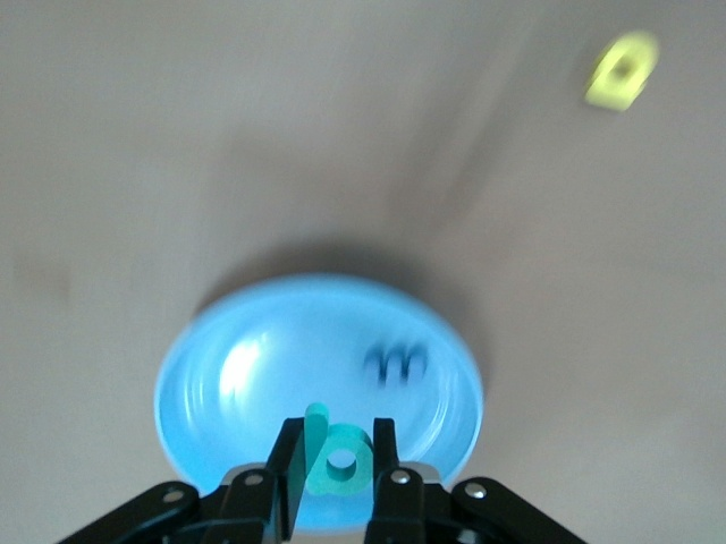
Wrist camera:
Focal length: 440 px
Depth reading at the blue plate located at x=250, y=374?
~27.3 cm

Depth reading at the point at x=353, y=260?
~24.7 cm

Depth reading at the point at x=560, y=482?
~33.5 cm

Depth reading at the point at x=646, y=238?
~24.9 cm

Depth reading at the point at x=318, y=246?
~24.2 cm

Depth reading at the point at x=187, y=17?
~19.3 cm

